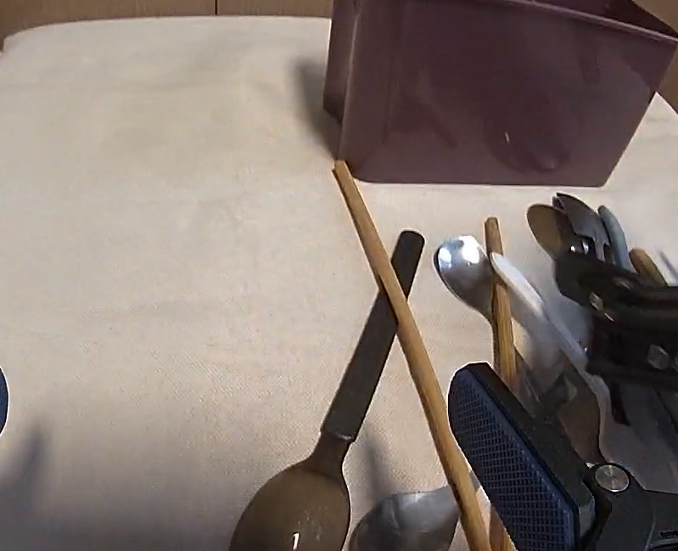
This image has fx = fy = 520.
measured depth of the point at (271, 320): 7.7 inches
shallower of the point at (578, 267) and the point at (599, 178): The point at (578, 267)
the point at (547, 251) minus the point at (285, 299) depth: 1.7 inches
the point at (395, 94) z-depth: 8.5 inches
